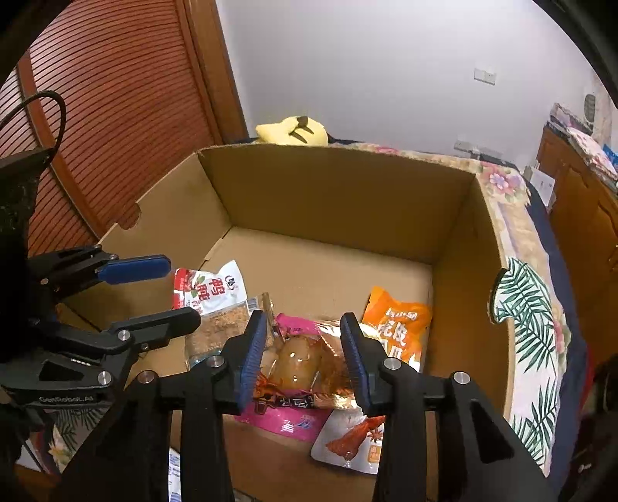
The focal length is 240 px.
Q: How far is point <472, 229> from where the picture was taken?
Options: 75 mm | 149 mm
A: 149 mm
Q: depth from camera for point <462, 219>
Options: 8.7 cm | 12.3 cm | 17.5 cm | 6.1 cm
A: 17.5 cm
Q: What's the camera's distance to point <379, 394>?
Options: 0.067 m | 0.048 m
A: 0.067 m
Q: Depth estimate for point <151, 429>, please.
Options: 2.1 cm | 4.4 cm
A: 4.4 cm
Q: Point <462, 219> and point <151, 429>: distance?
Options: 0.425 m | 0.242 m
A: 0.242 m
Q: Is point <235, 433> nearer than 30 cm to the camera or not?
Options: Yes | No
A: Yes
